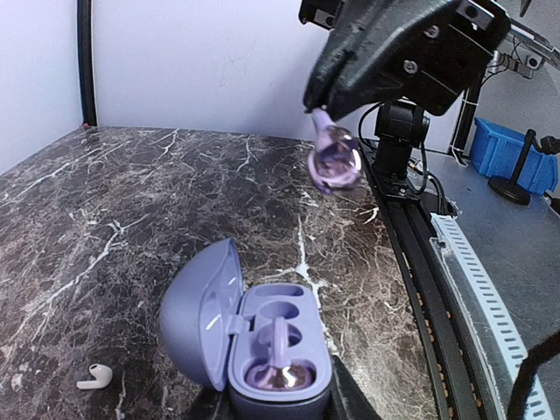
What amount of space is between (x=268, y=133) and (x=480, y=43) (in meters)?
0.64

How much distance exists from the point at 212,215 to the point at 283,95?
16.68 inches

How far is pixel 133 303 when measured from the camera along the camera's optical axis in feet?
0.80

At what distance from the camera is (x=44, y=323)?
0.20 meters

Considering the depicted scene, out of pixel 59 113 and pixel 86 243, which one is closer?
pixel 86 243

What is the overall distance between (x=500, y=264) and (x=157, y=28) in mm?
840

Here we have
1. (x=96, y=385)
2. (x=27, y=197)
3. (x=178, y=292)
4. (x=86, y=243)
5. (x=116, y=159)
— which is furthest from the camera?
(x=116, y=159)

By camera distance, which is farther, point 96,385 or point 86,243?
point 86,243

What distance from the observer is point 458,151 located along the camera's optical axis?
0.67 meters

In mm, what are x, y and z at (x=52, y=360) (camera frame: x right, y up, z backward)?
(-178, -121, -177)

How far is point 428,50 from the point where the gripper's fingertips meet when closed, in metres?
0.14

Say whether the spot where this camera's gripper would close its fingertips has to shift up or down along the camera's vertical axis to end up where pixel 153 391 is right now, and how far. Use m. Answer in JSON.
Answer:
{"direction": "down", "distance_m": 0.076}

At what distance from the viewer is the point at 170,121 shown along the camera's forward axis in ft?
2.41

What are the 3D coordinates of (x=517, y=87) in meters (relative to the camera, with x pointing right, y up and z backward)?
(0.796, 0.404, -0.691)

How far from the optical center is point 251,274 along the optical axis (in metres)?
0.29

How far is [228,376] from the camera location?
6.4cm

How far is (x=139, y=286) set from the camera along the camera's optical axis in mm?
262

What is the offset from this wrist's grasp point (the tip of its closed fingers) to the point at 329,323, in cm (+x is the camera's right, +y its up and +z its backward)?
(4.7, -4.4, -15.7)

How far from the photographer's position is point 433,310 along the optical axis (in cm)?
26.3

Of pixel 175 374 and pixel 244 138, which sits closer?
pixel 175 374

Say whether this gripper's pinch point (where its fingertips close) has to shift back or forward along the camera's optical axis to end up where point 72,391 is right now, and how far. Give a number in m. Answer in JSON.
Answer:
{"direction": "forward", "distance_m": 0.068}

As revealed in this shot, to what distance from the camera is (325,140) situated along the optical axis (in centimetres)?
7.6

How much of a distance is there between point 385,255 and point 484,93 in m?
0.77

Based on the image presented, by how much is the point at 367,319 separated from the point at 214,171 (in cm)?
33.4

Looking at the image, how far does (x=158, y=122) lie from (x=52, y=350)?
668mm

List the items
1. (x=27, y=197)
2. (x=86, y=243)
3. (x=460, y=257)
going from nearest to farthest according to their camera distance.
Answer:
(x=86, y=243) < (x=460, y=257) < (x=27, y=197)

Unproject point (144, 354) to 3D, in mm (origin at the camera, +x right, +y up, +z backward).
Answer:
(-100, -113, -203)
